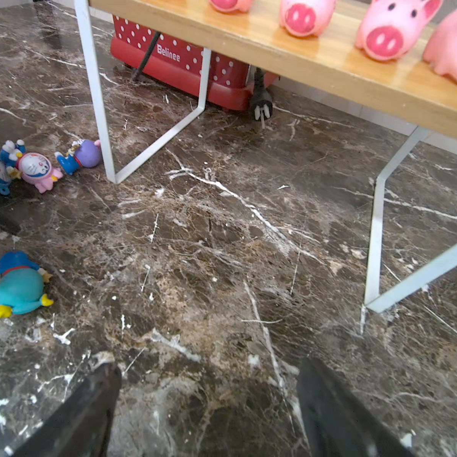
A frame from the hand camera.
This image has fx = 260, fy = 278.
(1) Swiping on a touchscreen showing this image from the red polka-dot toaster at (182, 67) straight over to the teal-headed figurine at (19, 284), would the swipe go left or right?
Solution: left
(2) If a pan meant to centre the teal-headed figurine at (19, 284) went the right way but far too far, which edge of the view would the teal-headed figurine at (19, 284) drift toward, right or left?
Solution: right
